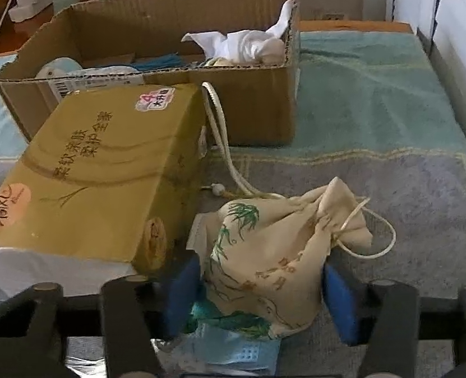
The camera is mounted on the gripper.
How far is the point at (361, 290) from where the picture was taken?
Maybe 3.9 inches.
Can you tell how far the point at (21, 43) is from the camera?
Approximately 27.1 inches.
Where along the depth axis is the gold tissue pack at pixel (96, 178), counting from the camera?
Approximately 7.5 inches.
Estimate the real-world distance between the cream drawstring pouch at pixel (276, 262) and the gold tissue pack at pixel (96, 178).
~4.0 inches
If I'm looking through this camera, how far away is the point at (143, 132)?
About 8.4 inches.
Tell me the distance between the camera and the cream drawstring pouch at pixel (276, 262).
It's roughly 5.3 inches from the lens.
